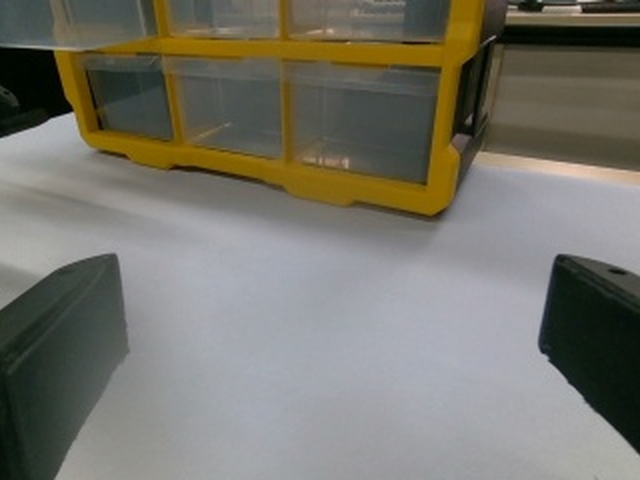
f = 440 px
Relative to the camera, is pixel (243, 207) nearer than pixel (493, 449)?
no
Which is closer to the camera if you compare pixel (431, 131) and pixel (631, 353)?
pixel (631, 353)
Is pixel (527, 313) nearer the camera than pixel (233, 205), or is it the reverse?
pixel (527, 313)
